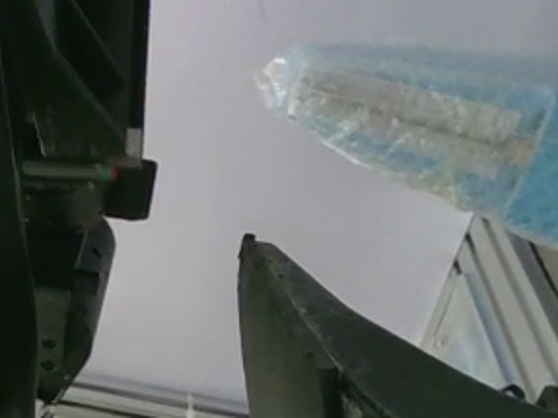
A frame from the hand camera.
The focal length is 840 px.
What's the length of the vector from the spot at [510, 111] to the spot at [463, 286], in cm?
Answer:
Straight-line distance, the spot at [510, 111] to the spot at [463, 286]: 28.6 centimeters.
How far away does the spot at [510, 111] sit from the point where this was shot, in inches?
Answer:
The spot at [510, 111] has a depth from the camera of 19.3 inches.
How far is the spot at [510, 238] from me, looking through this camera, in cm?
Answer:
Along the camera's viewing axis, the spot at [510, 238] is 68.3 centimeters out.
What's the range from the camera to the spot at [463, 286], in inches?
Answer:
The spot at [463, 286] appears at a camera distance of 29.5 inches.
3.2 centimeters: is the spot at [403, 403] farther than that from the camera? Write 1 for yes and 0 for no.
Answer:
1
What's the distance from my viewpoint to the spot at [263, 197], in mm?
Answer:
The spot at [263, 197] is at a depth of 732 millimeters.
